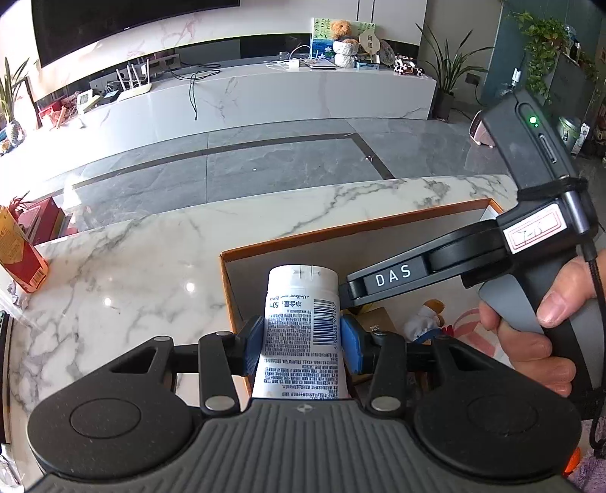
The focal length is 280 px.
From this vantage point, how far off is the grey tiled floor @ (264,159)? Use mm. Around 1242 millimetres.
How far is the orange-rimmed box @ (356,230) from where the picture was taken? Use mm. Its depth is about 236 millimetres.
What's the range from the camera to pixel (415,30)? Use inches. Around 53.1 inches.
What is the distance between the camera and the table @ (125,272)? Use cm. It's roughly 33.3 centimetres from the lens.
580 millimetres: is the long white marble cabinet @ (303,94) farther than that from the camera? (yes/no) yes
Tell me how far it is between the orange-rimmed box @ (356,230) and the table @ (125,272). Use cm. That's roughly 30.7 centimetres.
